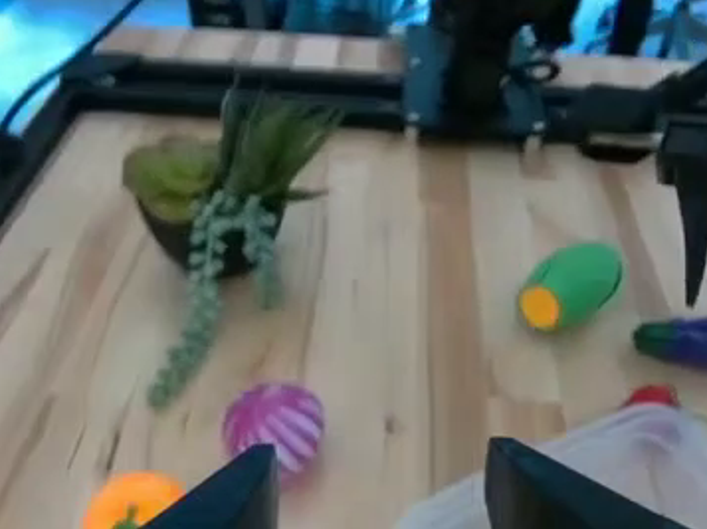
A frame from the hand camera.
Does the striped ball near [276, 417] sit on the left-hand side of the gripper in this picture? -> Yep.
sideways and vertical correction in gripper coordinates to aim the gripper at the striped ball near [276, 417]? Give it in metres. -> 0.032 left and 0.082 down
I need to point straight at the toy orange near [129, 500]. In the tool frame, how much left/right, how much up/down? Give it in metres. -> 0.096 left and 0.103 down
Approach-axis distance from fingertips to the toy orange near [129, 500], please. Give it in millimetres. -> 153
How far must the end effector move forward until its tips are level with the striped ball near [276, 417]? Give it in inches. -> 7.7
